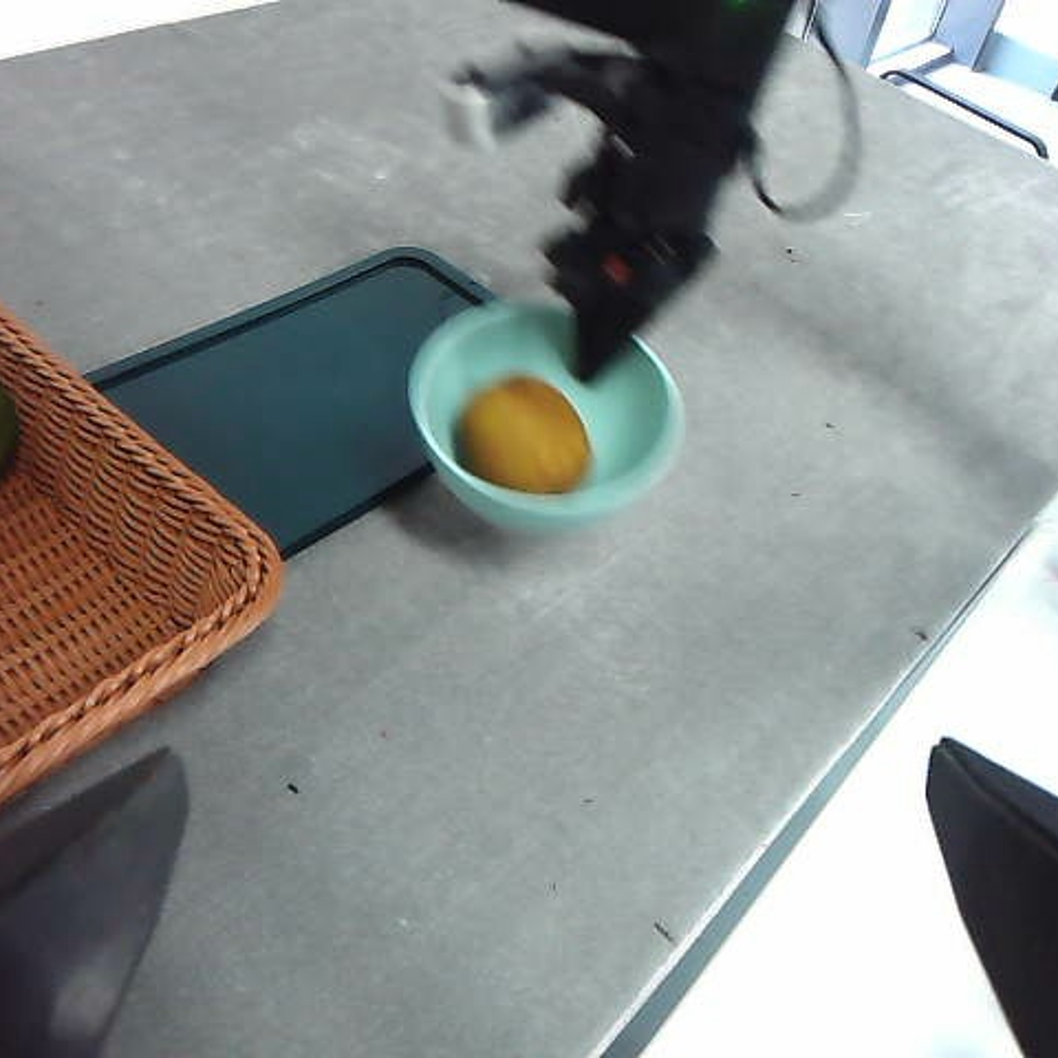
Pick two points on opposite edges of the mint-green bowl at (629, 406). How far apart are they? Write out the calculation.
Actual span ≈ 12.2 cm
Opposite edges: (505, 302), (592, 521)
Apparent span = √((592 − 505)² + (521 − 302)²) = 236 px
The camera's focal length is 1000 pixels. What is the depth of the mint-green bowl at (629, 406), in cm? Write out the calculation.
Distance from the camera = focal length × actual span / apparent span = 1000 × 12.2 / 236 = 51.7 cm
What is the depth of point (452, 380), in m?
0.494
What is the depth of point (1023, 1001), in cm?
10.1
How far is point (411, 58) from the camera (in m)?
0.884
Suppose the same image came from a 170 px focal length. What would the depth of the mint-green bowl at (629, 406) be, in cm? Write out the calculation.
Distance from the camera = focal length × actual span / apparent span = 170 × 12.2 / 236 = 8.8 cm
